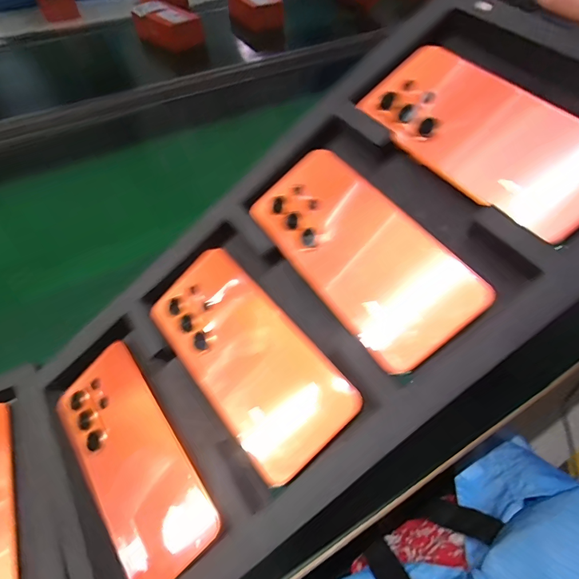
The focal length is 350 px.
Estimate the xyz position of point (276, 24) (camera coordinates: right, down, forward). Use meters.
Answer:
(-0.037, -0.723, 0.948)

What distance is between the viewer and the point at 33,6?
1.110 m

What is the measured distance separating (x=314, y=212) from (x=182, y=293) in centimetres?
12.5

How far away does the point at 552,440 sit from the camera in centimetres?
100.9

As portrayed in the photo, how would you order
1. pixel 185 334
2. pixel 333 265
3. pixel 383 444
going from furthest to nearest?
pixel 185 334
pixel 333 265
pixel 383 444

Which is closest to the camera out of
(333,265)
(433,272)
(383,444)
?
(383,444)

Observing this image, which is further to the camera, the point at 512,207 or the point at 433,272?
the point at 512,207

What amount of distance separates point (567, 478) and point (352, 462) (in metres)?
0.346

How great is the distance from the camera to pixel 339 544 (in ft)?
0.949

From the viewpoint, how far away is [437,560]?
0.344 meters

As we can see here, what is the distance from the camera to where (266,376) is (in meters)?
0.242

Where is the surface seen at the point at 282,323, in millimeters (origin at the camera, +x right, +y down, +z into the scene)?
(-5, 24, 248)

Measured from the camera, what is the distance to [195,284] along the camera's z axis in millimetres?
284

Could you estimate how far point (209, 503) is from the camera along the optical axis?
0.227 meters

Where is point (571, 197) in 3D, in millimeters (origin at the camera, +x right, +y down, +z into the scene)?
(213, -70, 263)

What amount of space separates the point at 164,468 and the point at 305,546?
0.158 meters

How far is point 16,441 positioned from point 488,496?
1.595 feet

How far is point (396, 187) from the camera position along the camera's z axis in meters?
0.260

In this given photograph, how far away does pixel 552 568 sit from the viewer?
0.702ft

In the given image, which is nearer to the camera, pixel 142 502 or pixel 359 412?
pixel 359 412

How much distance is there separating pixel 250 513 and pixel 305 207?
0.682 feet

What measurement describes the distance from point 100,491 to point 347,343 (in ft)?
0.701

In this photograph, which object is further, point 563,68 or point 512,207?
point 512,207
